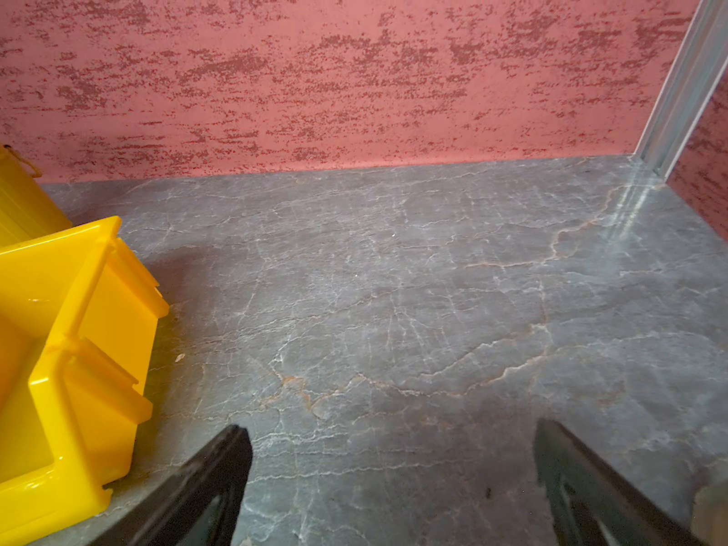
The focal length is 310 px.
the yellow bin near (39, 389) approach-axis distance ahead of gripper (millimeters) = 38
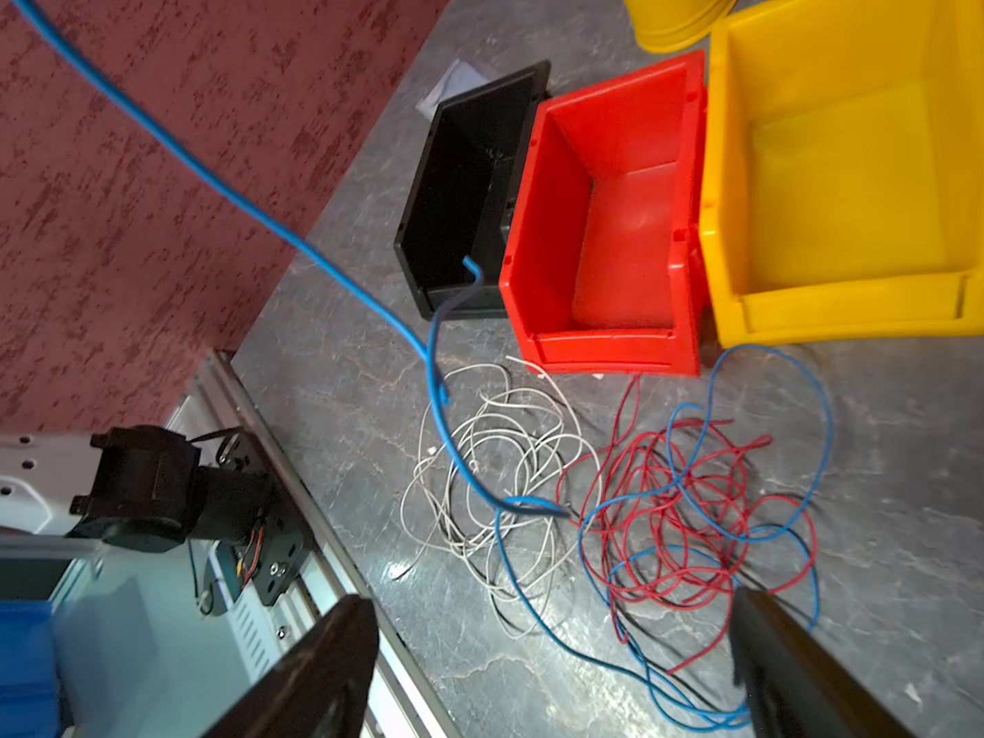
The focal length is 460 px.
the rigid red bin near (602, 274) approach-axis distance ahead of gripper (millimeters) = 284
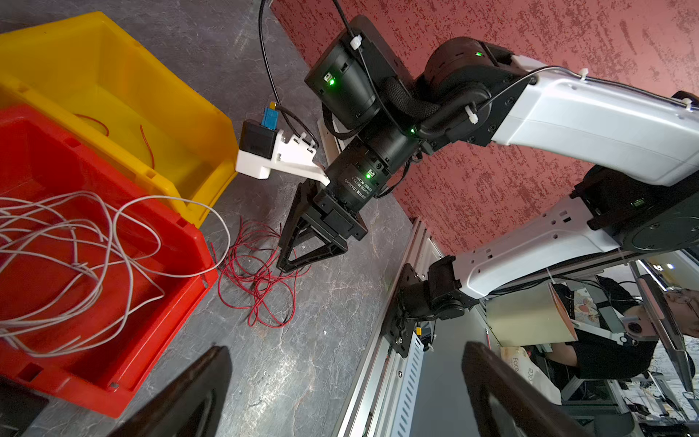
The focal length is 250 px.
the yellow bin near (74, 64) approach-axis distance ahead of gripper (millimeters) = 208
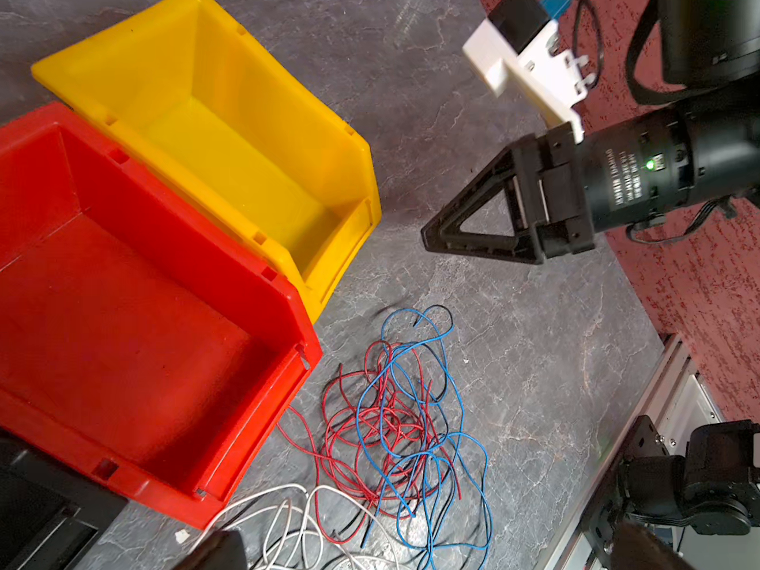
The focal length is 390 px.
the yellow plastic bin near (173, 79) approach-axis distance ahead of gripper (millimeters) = 253
